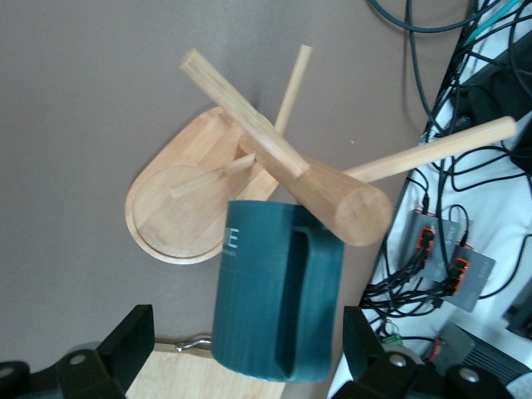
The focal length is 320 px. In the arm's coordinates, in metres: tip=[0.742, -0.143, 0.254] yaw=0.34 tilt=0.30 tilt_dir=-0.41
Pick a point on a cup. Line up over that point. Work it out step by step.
Cup: at (278, 291)
Spot straight below the gripper: (244, 311)
Error right in the picture ≈ 0.018 m
Error up in the picture ≈ 0.012 m
Picture right, in the arm's axes = (cos(yaw), sin(yaw)) = (cos(0.34), sin(0.34)) = (0.943, 0.333)
Picture up, in the arm's axes = (-sin(yaw), cos(yaw)) = (-0.333, 0.943)
Move = error right · picture right + error up · picture up = 0.018 · (0.943, 0.333) + 0.012 · (-0.333, 0.943) = (0.013, 0.017) m
Target = tip + move = (0.742, -0.143) + (0.013, 0.017) = (0.755, -0.126) m
Length of the move = √(0.013² + 0.017²) = 0.021 m
Lined up before moving (within 0.02 m)? 0.021 ≥ 0.02, so no
